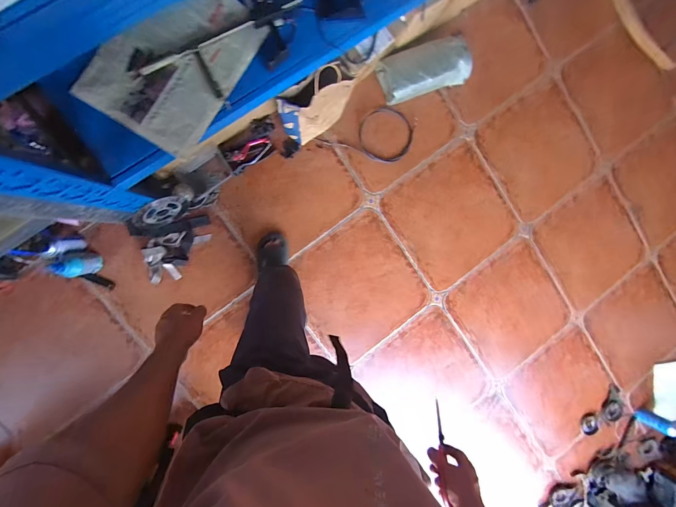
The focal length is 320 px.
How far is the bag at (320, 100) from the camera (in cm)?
104.3
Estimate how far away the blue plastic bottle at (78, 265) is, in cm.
103.1
